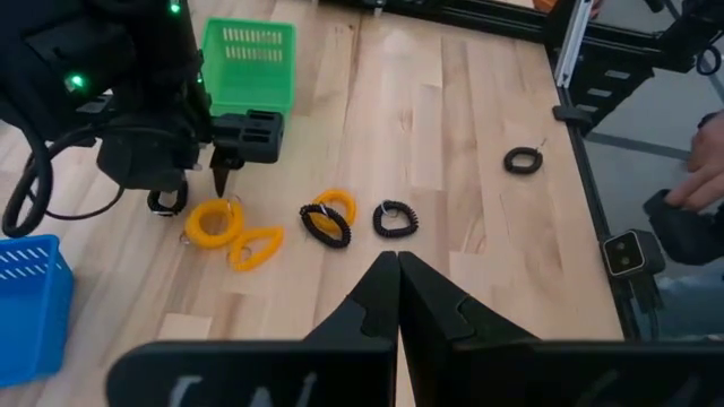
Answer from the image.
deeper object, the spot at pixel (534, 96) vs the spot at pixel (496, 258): spot at pixel (534, 96)
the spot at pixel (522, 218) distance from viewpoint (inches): 18
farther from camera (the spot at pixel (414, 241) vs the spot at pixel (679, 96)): spot at pixel (679, 96)
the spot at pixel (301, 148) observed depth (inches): 18
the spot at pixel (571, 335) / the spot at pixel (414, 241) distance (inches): 8
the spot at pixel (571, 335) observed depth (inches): 15
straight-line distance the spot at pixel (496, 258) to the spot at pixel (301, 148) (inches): 11
